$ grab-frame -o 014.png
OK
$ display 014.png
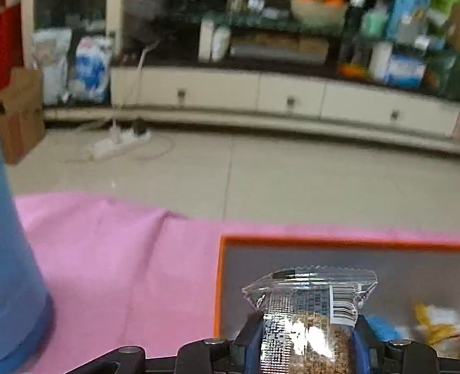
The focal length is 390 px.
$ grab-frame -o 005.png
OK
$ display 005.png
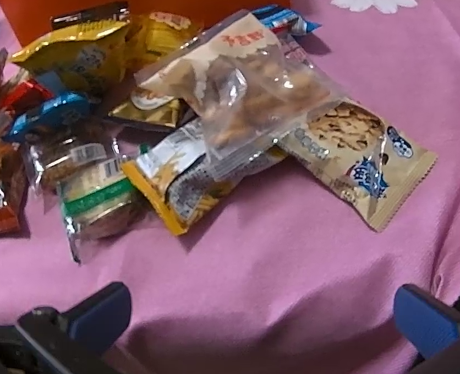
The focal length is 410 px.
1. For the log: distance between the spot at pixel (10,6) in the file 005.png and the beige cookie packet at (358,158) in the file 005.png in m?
distance from the spot at pixel (10,6) in the file 005.png to the beige cookie packet at (358,158) in the file 005.png is roughly 0.35 metres
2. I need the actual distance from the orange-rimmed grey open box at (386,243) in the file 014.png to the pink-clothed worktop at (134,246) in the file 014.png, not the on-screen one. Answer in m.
The orange-rimmed grey open box at (386,243) in the file 014.png and the pink-clothed worktop at (134,246) in the file 014.png are 0.25 metres apart.
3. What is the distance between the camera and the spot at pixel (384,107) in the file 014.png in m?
The depth of the spot at pixel (384,107) in the file 014.png is 1.38 metres.
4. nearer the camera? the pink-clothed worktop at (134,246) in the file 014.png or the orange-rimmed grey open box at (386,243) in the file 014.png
Of the two, the pink-clothed worktop at (134,246) in the file 014.png and the orange-rimmed grey open box at (386,243) in the file 014.png, the one nearest the camera is the orange-rimmed grey open box.
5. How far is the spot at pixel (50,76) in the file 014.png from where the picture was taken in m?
In camera coordinates, the spot at pixel (50,76) in the file 014.png has a depth of 1.42 metres.
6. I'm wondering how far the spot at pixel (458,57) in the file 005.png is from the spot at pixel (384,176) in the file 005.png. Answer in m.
The Euclidean distance from the spot at pixel (384,176) in the file 005.png to the spot at pixel (458,57) in the file 005.png measures 0.16 metres.
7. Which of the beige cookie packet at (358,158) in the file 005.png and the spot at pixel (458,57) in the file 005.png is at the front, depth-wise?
Between the beige cookie packet at (358,158) in the file 005.png and the spot at pixel (458,57) in the file 005.png, the lens is nearest to the beige cookie packet at (358,158) in the file 005.png.
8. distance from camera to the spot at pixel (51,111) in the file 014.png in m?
Relative to the camera, the spot at pixel (51,111) in the file 014.png sits at a depth of 1.45 metres.
